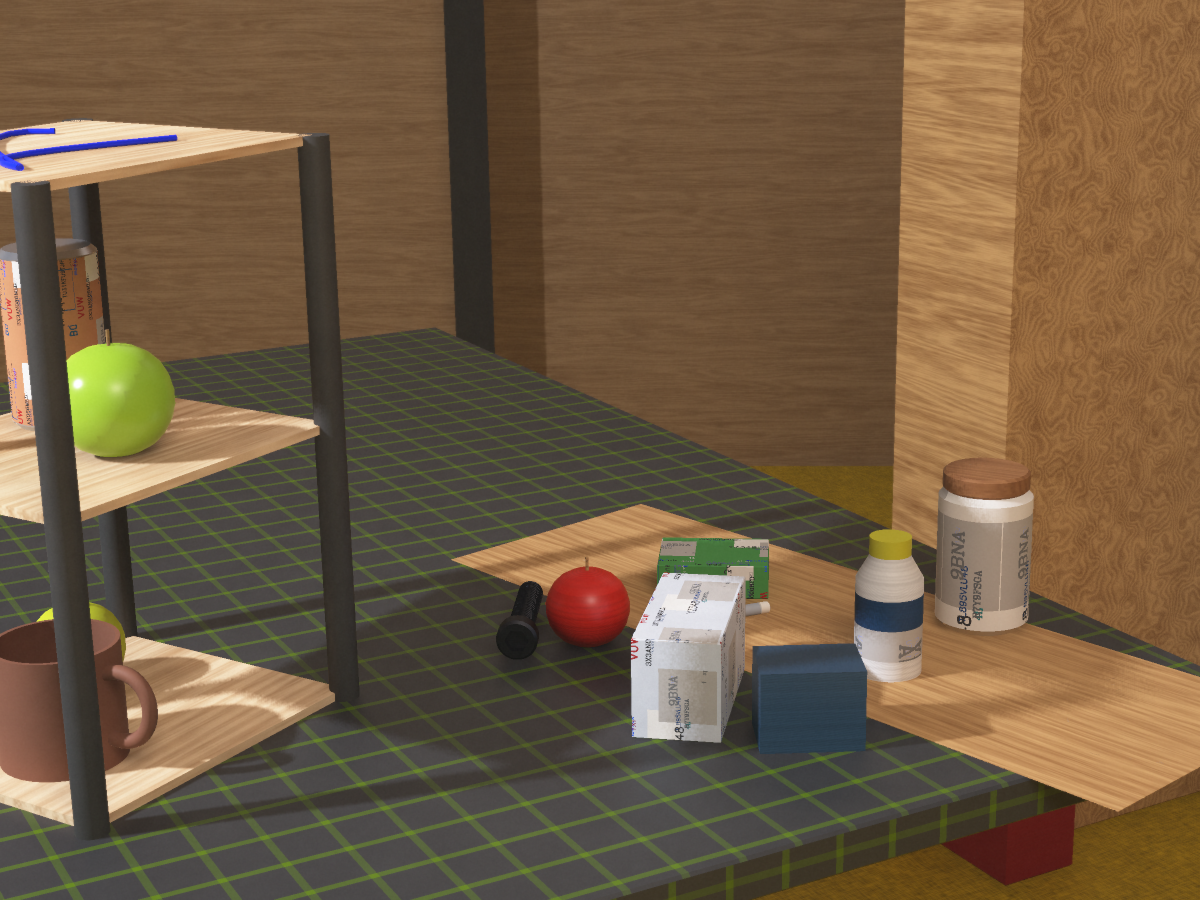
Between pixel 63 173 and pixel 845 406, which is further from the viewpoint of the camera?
pixel 845 406

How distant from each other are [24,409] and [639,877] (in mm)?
529

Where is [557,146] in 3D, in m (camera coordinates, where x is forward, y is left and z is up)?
(4.597, 0.099, 0.710)

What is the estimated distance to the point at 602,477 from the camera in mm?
1904

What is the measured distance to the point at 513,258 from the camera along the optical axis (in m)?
4.676

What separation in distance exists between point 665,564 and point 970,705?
305mm

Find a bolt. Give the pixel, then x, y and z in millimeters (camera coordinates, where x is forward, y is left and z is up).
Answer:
(521, 624), at (1446, 58, -128)

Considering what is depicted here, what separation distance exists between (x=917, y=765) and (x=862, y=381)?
348.6cm

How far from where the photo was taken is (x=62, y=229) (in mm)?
4719

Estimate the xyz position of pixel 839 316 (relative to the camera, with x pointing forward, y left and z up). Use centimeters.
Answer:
(467.0, -56.9, 31.7)

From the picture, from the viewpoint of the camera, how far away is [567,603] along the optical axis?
57.08 inches

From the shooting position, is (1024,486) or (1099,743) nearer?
(1099,743)

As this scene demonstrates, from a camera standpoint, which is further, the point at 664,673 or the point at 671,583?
the point at 671,583

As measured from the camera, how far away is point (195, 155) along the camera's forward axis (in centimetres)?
119.7

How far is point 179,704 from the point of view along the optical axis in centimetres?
137.0

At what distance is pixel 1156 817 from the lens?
2953mm

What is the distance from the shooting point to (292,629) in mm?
1523

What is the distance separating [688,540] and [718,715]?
34.2 cm
